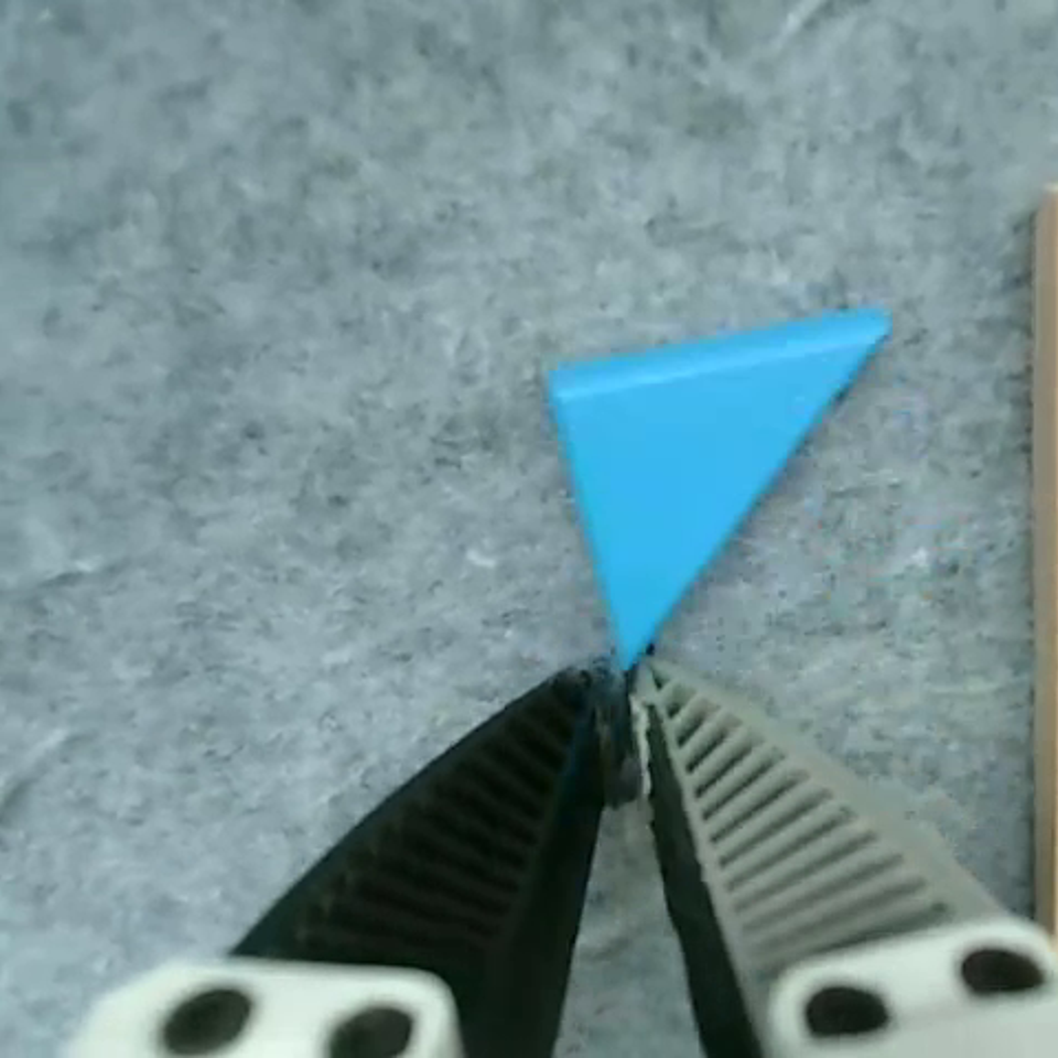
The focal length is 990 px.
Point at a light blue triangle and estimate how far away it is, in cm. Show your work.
Pixel: (693, 452)
Endpoints: (586, 359), (759, 493)
Apparent span = √((759 - 586)² + (493 - 359)²) = 219 px
Real span ≈ 2.2 cm
Distance = focal length · real span / apparent span = 990 · 2.2 / 219 = 9.9 cm
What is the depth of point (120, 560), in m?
0.12
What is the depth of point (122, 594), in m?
0.12
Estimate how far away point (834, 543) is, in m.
0.11
